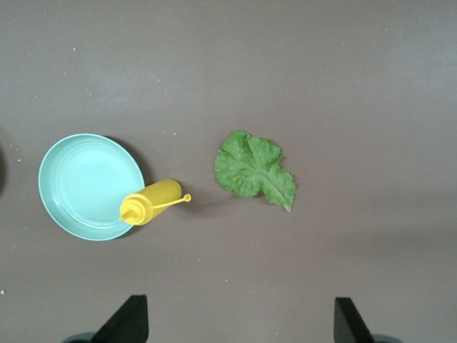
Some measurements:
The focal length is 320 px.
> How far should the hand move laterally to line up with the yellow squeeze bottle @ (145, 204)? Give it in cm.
15.5 centimeters to the left
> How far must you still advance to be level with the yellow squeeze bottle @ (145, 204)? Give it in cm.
about 28.5 centimeters
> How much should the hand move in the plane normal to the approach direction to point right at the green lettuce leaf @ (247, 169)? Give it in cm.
1.6 centimeters to the left, then 4.8 centimeters up
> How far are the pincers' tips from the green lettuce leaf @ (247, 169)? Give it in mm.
about 411 millimeters
